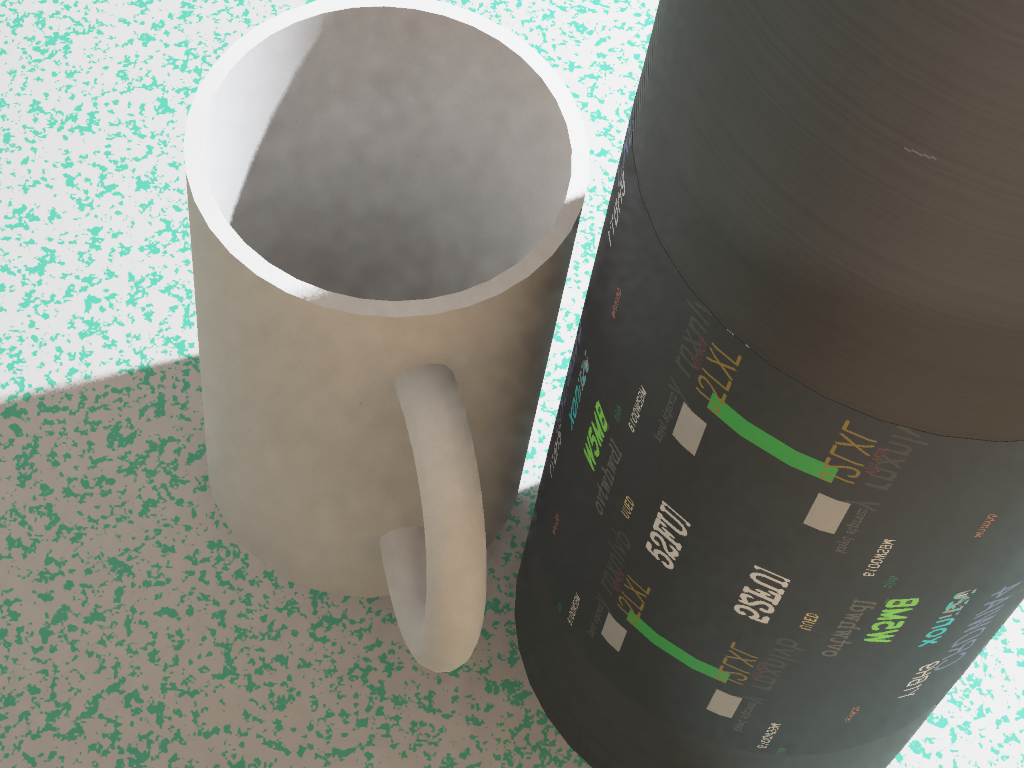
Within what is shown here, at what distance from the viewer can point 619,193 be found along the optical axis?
266 millimetres

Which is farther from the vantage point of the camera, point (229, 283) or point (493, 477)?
point (493, 477)

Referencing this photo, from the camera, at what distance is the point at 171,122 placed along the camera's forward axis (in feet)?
1.46

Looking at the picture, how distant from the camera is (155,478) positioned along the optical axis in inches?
15.59

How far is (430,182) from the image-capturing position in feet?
1.21

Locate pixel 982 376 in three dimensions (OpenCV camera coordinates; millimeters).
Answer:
(56, -1, 225)

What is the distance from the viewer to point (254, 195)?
0.36 m

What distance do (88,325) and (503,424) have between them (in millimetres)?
115

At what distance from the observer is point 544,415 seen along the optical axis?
413 millimetres

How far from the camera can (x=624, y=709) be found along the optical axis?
1.127ft

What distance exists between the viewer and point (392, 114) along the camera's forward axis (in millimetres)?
354

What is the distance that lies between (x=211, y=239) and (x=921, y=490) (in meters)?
0.12

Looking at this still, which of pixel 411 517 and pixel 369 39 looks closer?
pixel 369 39

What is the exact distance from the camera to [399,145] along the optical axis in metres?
0.36

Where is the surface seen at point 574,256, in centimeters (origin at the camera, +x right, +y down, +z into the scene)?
(1.4, -2.9, 43.6)

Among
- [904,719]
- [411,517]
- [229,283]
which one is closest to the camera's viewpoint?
[229,283]

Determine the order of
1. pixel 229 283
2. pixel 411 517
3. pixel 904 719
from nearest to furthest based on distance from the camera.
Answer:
pixel 229 283, pixel 904 719, pixel 411 517

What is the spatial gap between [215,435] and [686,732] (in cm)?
10.6

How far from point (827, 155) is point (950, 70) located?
2.3 centimetres

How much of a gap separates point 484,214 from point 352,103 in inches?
1.40

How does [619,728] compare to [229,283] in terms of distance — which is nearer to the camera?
[229,283]

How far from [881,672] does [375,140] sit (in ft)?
0.45

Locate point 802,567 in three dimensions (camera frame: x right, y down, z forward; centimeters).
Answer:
(4.2, 2.7, 27.4)
